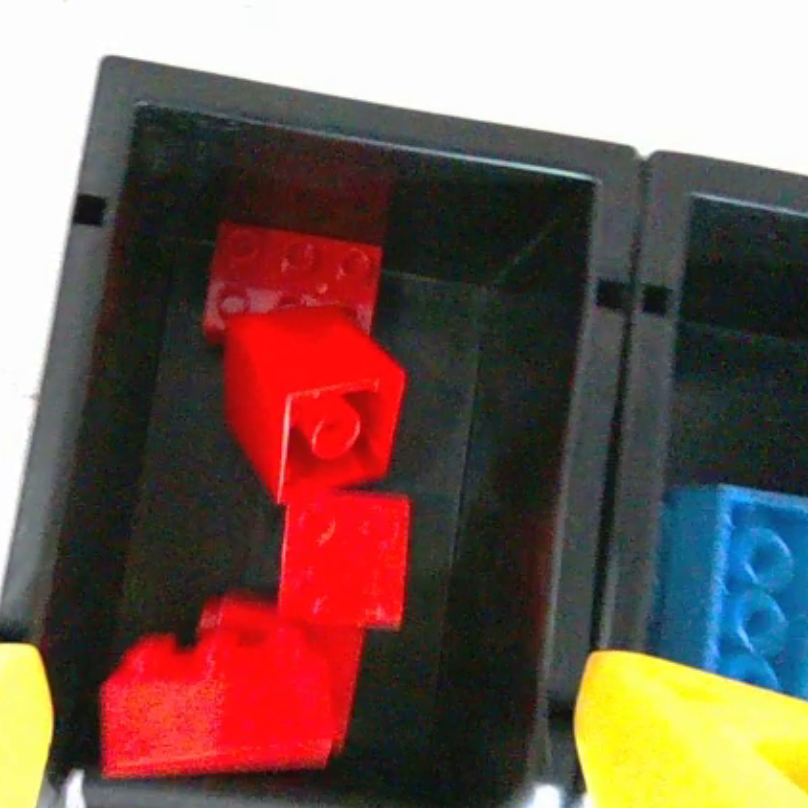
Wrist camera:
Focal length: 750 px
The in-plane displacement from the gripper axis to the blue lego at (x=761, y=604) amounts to 11 centimeters right and 5 centimeters down.
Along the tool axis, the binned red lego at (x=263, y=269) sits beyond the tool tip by 14 centimeters.
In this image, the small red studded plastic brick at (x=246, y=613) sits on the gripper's left.
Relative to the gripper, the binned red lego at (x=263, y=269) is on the left.
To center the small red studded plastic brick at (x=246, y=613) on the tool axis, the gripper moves 2 centimeters left and 6 centimeters down.
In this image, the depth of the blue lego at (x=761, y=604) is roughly 19 centimeters.
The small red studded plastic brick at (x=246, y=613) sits 19 centimeters from the camera.
